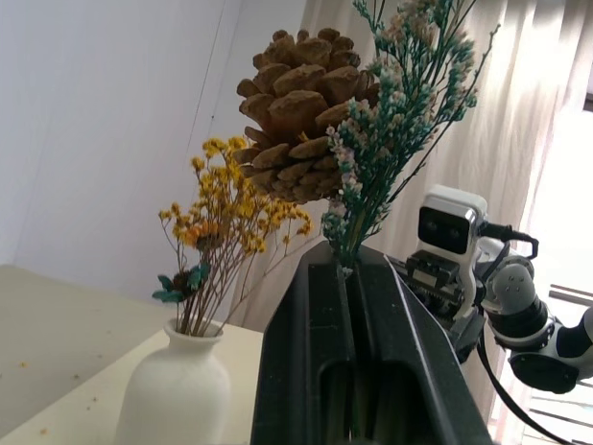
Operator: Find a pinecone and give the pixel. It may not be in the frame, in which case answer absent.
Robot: (x=296, y=112)
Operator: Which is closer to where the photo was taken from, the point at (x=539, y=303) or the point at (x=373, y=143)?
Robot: the point at (x=373, y=143)
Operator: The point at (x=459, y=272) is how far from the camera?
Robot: 11.3 inches
